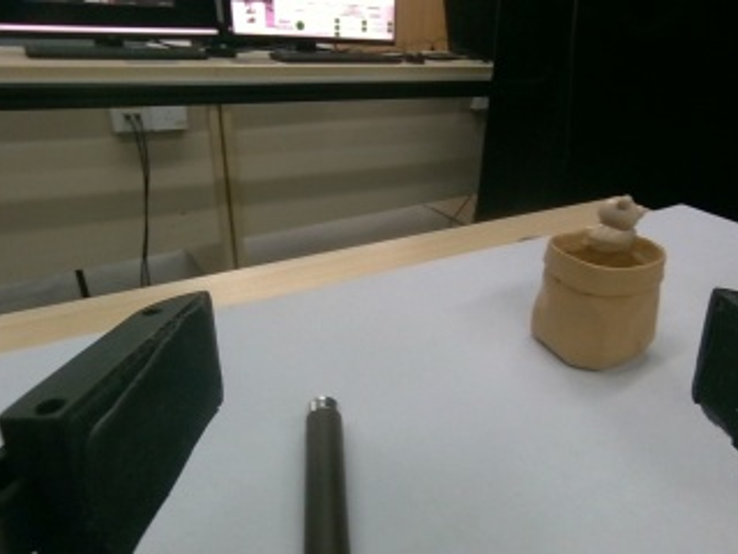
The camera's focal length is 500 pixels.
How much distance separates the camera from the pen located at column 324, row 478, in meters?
The pen located at column 324, row 478 sits about 0.225 meters away.
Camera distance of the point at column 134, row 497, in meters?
Depth: 0.068 meters.
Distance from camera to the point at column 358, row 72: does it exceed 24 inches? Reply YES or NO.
YES
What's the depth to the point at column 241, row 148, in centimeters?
That's 144.3 centimeters.
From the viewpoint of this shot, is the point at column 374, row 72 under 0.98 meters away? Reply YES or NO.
NO
